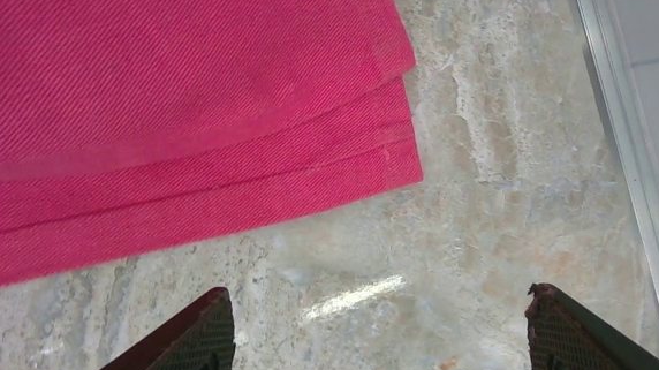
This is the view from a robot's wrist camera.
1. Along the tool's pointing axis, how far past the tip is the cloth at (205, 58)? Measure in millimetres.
93 mm in the pointing direction.
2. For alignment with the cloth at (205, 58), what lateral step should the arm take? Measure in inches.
Estimate: 2.5 in to the left.
